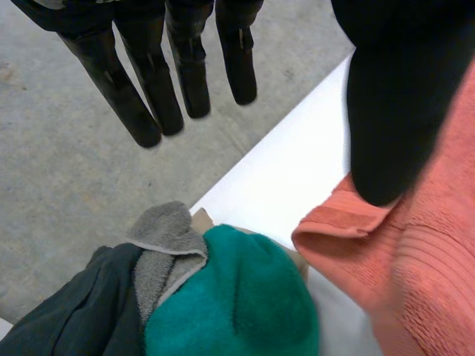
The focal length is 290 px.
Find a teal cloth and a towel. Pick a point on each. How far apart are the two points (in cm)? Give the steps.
Teal cloth: at (246, 305), depth ≈ 25.8 cm
Towel: at (175, 254), depth ≈ 33.8 cm
Difference across the image ≈ 8.4 cm
Depth difference = 33.8 − 25.8 = 8.0 cm
Distance = √(difference across the image² + depth difference²) = √(8.4² + 8.0²) = 11.6 cm
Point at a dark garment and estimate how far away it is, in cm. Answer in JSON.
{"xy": [91, 318], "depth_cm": 25.1}
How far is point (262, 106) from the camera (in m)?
0.71
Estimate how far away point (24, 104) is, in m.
0.51
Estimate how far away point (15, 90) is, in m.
0.51
